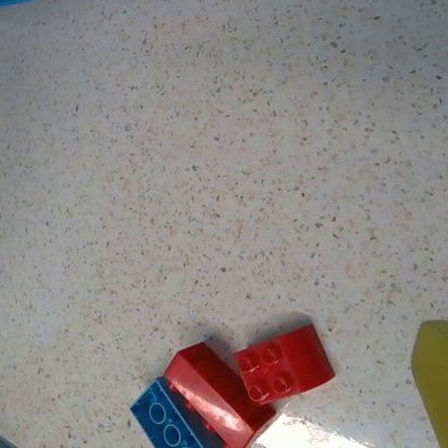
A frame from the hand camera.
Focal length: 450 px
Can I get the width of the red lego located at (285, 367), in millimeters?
31
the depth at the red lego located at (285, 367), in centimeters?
25.3
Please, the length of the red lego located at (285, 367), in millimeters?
50
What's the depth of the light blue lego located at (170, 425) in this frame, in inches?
11.2
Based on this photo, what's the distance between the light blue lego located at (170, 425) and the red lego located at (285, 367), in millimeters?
90
